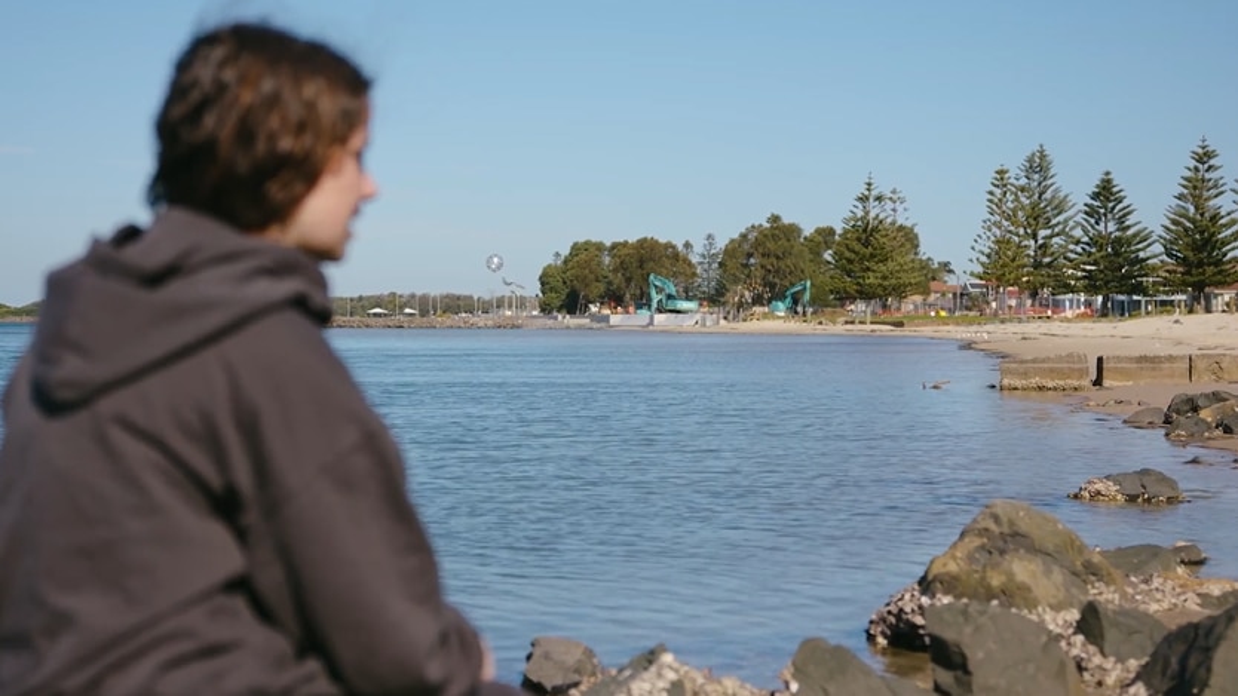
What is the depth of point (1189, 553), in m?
9.047
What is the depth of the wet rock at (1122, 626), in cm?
612.1
